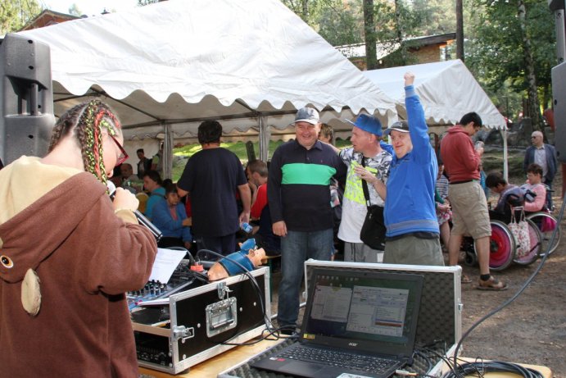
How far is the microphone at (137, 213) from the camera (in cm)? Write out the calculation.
Opposite edges: (107, 184), (160, 239)
True size across the view ≈ 27.6 cm
Size in pixels = √((160 - 107)² + (239 - 184)²) = 76 px
Focal length ≈ 530 px
Depth = focal length · true size / size in pixels = 530 · 27.6 / 76 = 192.5 cm
